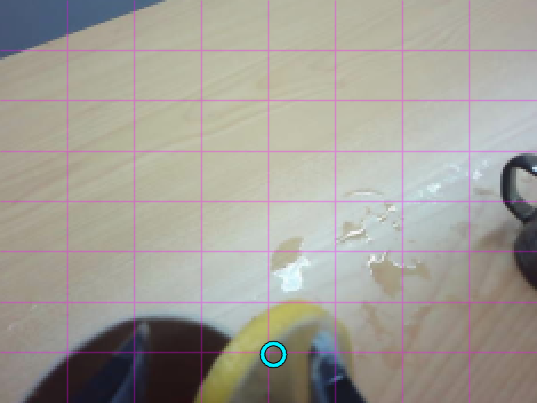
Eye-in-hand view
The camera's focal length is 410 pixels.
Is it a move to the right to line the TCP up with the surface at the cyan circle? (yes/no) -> yes
